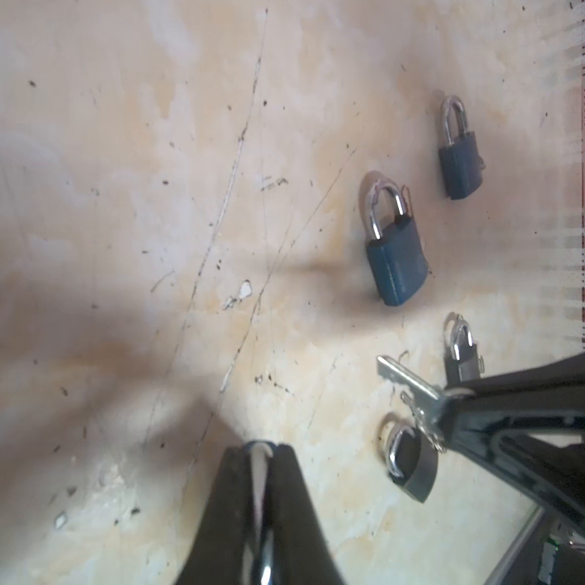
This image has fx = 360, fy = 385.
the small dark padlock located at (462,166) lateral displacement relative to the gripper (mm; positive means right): 140
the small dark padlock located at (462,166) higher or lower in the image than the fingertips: higher
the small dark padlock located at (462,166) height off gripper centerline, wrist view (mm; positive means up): 37
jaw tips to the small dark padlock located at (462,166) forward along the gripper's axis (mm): 178
